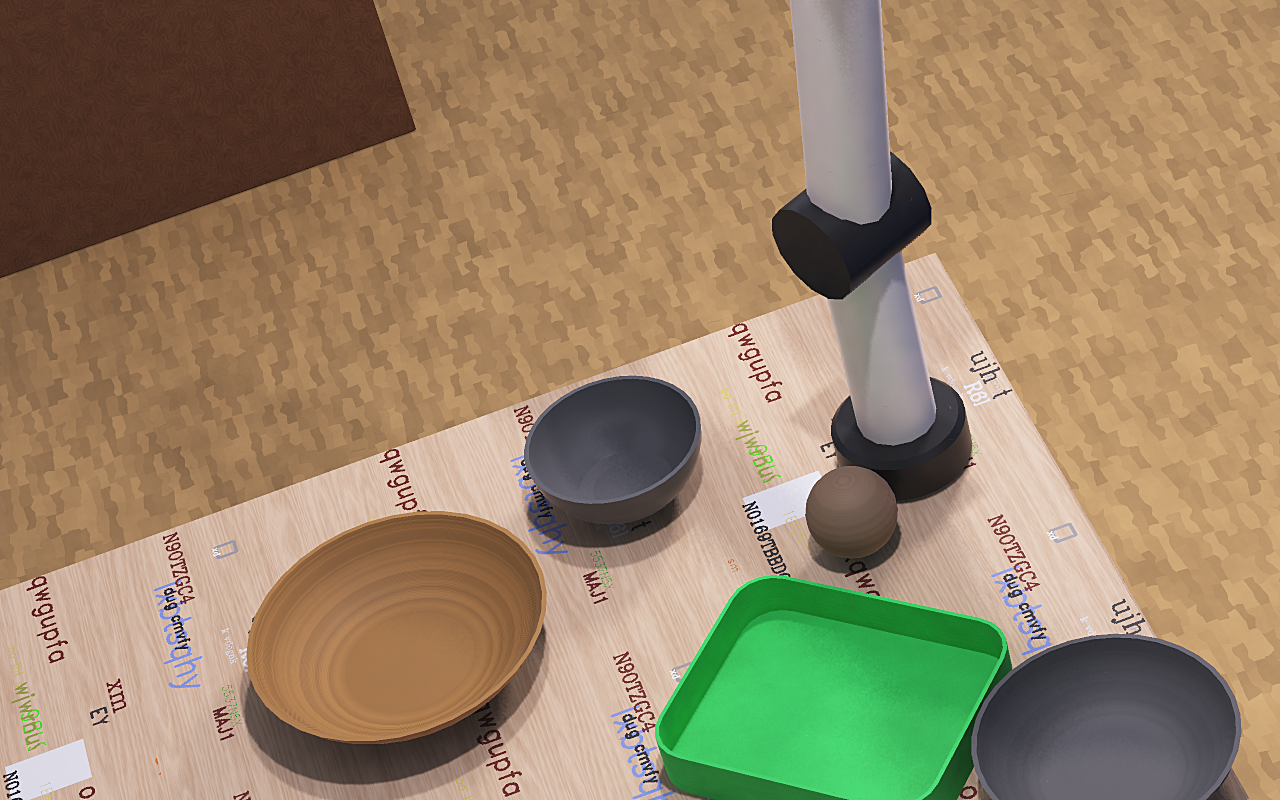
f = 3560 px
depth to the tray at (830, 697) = 2.1 m
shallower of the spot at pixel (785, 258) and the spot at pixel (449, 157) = The spot at pixel (785, 258)
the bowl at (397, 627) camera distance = 2.2 m
